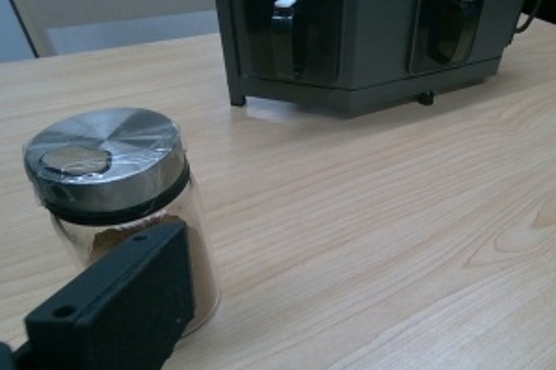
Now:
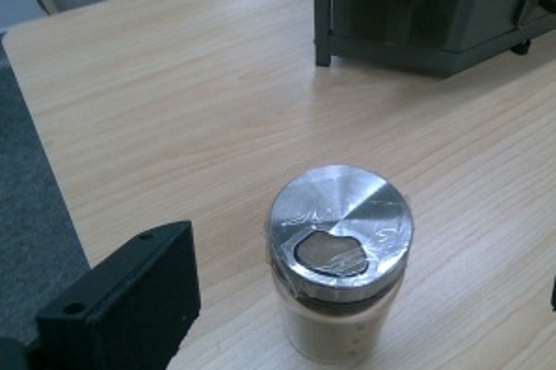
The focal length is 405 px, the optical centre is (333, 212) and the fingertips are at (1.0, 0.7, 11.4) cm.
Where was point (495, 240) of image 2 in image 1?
[360, 245]
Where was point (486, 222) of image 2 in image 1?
[355, 229]
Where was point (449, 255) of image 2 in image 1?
[308, 256]
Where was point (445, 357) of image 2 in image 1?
[273, 349]
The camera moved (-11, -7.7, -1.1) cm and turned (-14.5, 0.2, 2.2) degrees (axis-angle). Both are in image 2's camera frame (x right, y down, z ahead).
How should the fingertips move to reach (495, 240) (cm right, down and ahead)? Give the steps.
Match in image 1: (360, 245)
Lens distortion: small
With the camera's turn undone = (360, 245) rotated by (14.5, -0.2, -2.2) degrees = (358, 141)
Parallax in x = 358 − 495 = -137 px
Pixels from centre = 358 − 333 = 25 px
Depth = (focal length × move right − pixels from centre × move ahead) ÷ parallax = (405 × (-11) − 25 × (-1.1)) ÷ (-137) = (-4455 − (-27.5)) ÷ (-137) = -4427.5 ÷ (-137) = 32.3 cm
Right of the camera = (x − centre x) × depth ÷ focal length = (495 − 333) × 32.3 ÷ 405 = 12.9 cm
Down from the camera = (y − centre y) × depth ÷ focal length = (240 − 212) × 32.3 ÷ 405 = 2.2 cm
Offset = (right, down, depth) − fingertips = (12.9, 2.2, 32.3) − (1.0, 0.7, 11.4) = (11.9, 1.5, 20.9) cm
If I closed now, would that point be between the fingertips? no
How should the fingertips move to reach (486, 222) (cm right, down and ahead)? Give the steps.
Match in image 1: (355, 229)
Lens distortion: small
With the camera's turn undone = (355, 229) rotated by (14.5, -0.2, -2.2) degrees = (353, 124)
Parallax in x = 353 − 486 = -133 px
Pixels from centre = 353 − 333 = 20 px
Depth = (focal length × move right − pixels from centre × move ahead) ÷ parallax = (405 × (-11) − 20 × (-1.1)) ÷ (-133) = (-4455 − (-22)) ÷ (-133) = -4433 ÷ (-133) = 33.3 cm
Right of the camera = (x − centre x) × depth ÷ focal length = (486 − 333) × 33.3 ÷ 405 = 12.6 cm
Down from the camera = (y − centre y) × depth ÷ focal length = (222 − 212) × 33.3 ÷ 405 = 0.8 cm
Offset = (right, down, depth) − fingertips = (12.6, 0.8, 33.3) − (1.0, 0.7, 11.4) = (11.6, 0.1, 21.9) cm
If I closed now, would that point be between the fingertips? no
